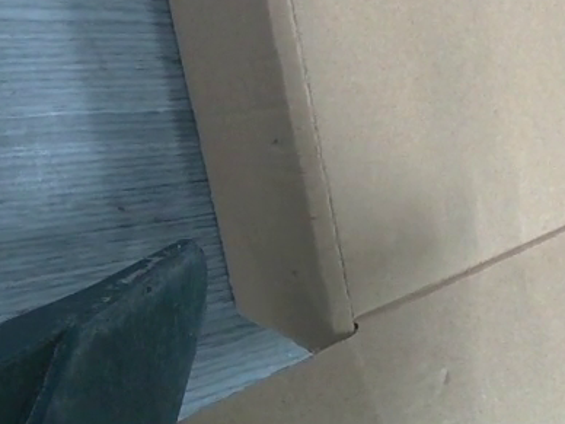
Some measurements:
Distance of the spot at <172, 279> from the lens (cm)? 13.2 cm
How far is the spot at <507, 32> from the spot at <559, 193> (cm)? 5.4 cm
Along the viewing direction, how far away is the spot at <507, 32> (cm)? 17.4 cm
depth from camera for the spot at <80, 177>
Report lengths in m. 0.185 m
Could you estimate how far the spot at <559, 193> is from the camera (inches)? 7.4 in
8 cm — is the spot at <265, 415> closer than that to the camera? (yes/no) no
